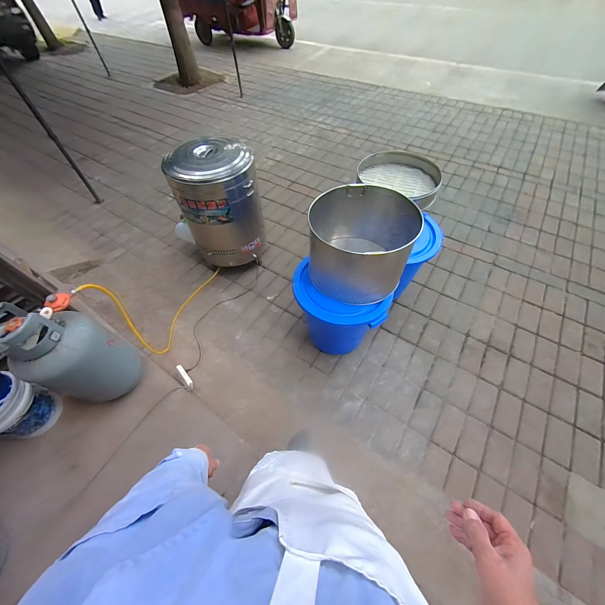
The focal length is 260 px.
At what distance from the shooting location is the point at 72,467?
124.0cm

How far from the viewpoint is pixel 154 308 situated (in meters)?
2.03

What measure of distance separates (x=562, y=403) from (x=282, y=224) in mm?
2348

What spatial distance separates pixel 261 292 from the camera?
6.847ft

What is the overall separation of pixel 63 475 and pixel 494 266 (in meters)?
3.06

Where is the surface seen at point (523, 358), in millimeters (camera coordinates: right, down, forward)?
(1436, 362, 1707)

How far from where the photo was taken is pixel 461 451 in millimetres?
1431

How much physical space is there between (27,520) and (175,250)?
189.0 centimetres

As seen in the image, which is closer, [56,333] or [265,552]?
[265,552]

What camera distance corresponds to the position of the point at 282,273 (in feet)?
7.50

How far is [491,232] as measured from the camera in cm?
236.5

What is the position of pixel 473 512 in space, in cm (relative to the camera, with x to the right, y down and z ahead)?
(24.0, 29.5, 36.8)

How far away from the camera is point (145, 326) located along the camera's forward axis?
1.90 m

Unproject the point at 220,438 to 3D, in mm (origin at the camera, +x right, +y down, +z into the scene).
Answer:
(-410, 684, 1319)

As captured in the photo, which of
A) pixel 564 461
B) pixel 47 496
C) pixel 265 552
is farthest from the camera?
pixel 564 461

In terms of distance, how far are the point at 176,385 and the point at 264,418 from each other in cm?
54.1

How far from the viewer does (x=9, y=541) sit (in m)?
1.04

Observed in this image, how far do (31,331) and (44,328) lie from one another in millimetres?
37

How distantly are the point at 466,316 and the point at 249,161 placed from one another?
186.3 centimetres

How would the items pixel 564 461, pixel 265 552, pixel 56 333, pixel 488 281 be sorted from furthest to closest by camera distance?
1. pixel 488 281
2. pixel 564 461
3. pixel 56 333
4. pixel 265 552

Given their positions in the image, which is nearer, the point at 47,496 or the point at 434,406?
the point at 47,496

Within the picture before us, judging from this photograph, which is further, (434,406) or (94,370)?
(434,406)

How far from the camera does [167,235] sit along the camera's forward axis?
2.46m
